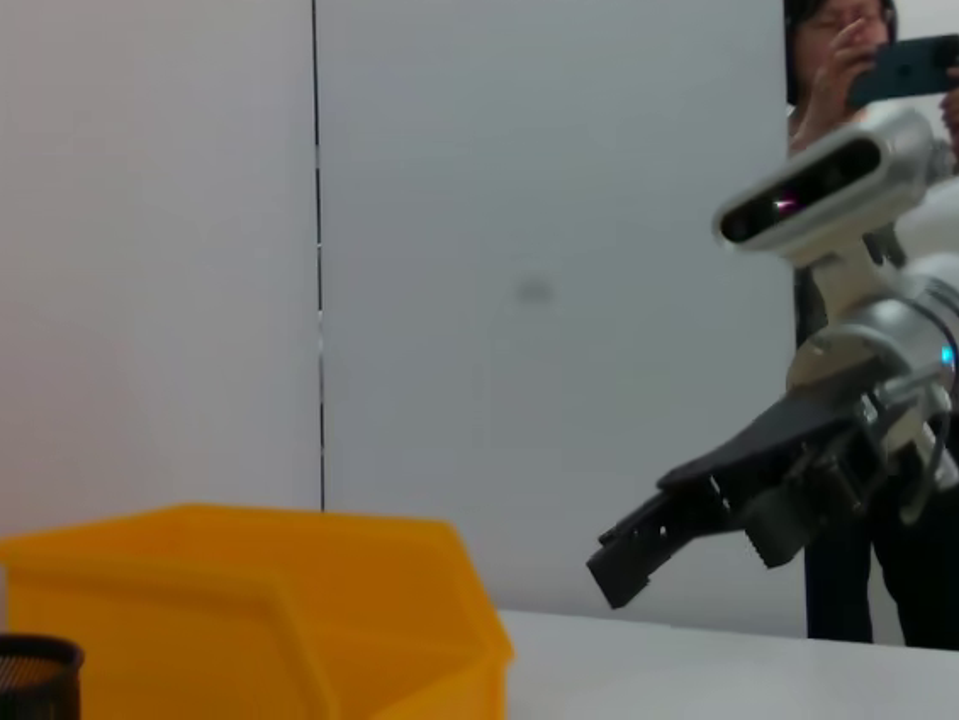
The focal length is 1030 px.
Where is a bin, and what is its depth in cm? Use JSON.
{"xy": [206, 610], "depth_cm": 43.5}
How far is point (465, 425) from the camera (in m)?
0.88
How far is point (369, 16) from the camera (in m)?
0.92
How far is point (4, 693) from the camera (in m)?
0.33
